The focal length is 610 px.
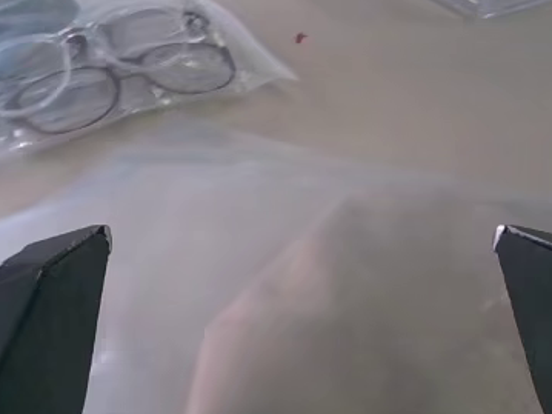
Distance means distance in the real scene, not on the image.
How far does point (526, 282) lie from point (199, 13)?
29.5cm

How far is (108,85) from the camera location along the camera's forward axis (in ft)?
1.040

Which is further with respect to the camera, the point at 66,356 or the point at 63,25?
the point at 63,25

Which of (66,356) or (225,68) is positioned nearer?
(66,356)

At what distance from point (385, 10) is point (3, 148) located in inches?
9.98

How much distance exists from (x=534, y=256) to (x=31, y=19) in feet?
1.039

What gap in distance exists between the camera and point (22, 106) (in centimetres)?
29.9

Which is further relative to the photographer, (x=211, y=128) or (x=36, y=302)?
(x=211, y=128)

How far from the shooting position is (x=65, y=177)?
28.5 cm

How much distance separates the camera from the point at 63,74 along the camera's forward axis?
1.025ft

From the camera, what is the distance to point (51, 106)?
0.995 feet

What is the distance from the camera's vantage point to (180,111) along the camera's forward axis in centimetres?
31.5

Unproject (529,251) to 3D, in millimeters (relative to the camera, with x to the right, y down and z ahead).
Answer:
(40, 7, 96)

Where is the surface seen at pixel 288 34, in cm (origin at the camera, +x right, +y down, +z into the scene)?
(0.7, -10.6, 37.3)

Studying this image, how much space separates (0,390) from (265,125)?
249 millimetres

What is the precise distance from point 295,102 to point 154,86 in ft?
0.248

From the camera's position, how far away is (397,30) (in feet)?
1.244

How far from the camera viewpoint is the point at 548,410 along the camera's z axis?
87mm

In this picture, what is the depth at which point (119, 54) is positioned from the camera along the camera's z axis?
1.063 feet

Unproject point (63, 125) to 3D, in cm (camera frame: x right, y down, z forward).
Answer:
(-10.7, -4.1, 30.1)

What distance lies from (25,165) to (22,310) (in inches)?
9.73
